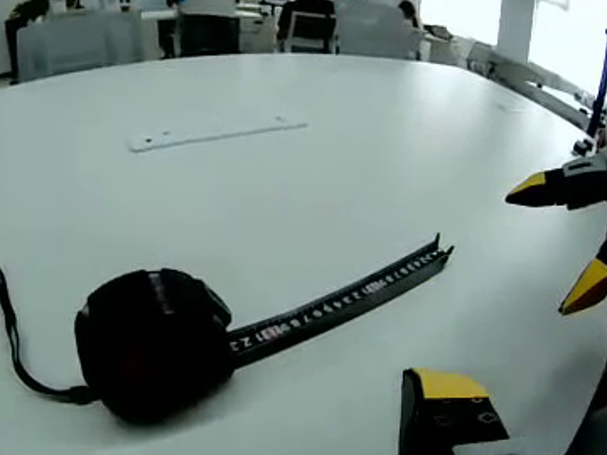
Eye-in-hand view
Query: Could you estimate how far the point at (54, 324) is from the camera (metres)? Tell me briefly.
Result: Depth: 0.212m.
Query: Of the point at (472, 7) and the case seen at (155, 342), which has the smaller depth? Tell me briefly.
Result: It looks like the case seen at (155, 342) is nearer.
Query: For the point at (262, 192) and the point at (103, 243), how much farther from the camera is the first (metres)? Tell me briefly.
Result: by 0.110m
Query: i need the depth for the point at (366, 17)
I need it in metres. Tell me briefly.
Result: 1.529m, roughly.
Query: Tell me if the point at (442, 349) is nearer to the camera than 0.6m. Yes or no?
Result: yes
